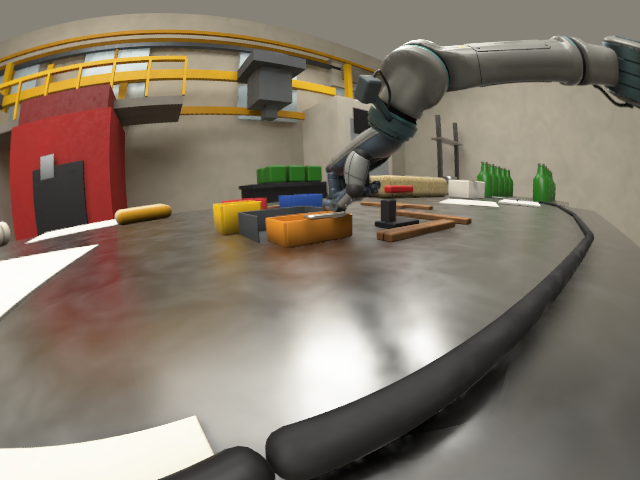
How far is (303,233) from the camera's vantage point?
334 mm

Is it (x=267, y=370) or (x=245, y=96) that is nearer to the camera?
(x=267, y=370)

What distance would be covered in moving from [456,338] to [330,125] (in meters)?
3.326

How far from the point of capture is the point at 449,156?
15.324ft

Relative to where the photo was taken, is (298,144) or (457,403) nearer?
(457,403)

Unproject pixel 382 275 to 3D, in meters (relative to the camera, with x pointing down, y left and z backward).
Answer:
(0.032, -0.056, -0.223)

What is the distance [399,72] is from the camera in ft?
0.769

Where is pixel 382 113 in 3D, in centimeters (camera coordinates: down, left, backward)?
(-13.6, -6.7, -24.9)

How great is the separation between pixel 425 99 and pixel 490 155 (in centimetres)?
499.9

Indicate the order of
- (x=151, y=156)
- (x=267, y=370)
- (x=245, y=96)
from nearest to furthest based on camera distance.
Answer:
(x=267, y=370), (x=151, y=156), (x=245, y=96)

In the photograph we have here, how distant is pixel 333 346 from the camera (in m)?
0.124

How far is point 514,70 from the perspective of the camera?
0.187 meters

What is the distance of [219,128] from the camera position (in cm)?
329.1

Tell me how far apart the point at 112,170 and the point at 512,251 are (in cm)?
261.7

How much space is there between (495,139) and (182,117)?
17.153ft

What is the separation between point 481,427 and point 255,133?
13.351ft

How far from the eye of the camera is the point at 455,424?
0.217ft

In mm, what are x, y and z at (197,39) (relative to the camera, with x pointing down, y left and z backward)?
(-2972, 1816, -2701)

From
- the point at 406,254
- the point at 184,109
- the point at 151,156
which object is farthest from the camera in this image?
the point at 151,156

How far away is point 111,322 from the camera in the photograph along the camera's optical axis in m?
0.133

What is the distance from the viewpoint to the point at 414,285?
19.6cm

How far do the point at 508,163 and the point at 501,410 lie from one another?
5108mm

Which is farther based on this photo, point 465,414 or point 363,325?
point 363,325
